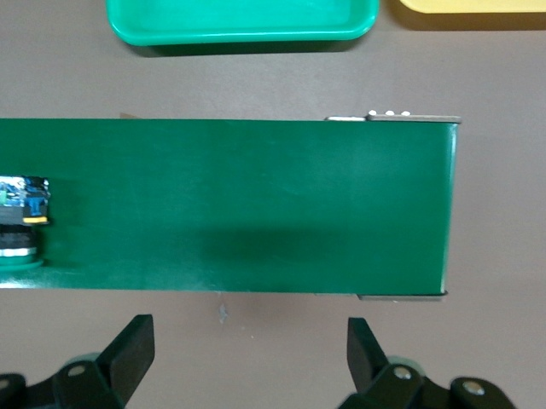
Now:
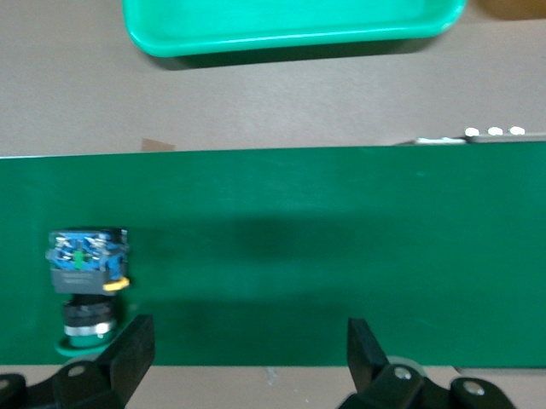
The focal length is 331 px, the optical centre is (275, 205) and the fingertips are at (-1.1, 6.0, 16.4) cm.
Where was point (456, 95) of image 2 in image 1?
[375, 86]
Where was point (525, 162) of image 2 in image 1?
[408, 136]
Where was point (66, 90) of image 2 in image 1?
[56, 69]
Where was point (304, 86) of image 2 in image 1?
[254, 75]
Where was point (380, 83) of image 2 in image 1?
[314, 75]
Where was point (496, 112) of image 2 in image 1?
[406, 101]
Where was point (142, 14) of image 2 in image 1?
[122, 10]
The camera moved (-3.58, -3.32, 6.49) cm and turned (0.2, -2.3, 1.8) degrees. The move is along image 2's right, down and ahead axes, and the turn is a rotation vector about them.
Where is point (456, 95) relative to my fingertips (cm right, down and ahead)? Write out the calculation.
Match in image 1: (375, 86)
Lens distortion: small
Without the rotation = (375, 86) rotated by (-0.2, 2.3, -1.8) degrees = (386, 82)
Shift in x = 386 − 456 = -70 px
Pixels from centre = 386 − 275 = 111 px
Depth = (focal length × move right − pixels from centre × move ahead) ÷ shift = (331 × (-3.58) − 111 × 6.49) ÷ (-70) = (-1184.98 − 720.39) ÷ (-70) = -1905.37 ÷ (-70) = 27.2 cm
Right of the camera ≈ 15.1 cm
Down from the camera ≈ -9.2 cm
Offset = (right, down, depth) − fingertips = (15.1, -9.2, 27.2) − (-1.1, 6.0, 16.4) = (16.2, -15.2, 10.8) cm
Between the fingers? no
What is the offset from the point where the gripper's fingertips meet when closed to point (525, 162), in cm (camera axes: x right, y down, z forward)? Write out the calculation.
Match in image 1: (408, 136)
Lens distortion: small
Without the rotation = (408, 136) rotated by (-0.2, 2.3, -1.8) degrees = (421, 132)
Shift in x = 421 − 525 = -104 px
Pixels from centre = 421 − 275 = 146 px
Depth = (focal length × move right − pixels from centre × move ahead) ÷ shift = (331 × (-3.58) − 146 × 6.49) ÷ (-104) = (-1184.98 − 947.54) ÷ (-104) = -2132.52 ÷ (-104) = 20.5 cm
Right of the camera ≈ 15.7 cm
Down from the camera ≈ -2.7 cm
Offset = (right, down, depth) − fingertips = (15.7, -2.7, 20.5) − (-1.1, 6.0, 16.4) = (16.8, -8.7, 4.1) cm
Between the fingers? no
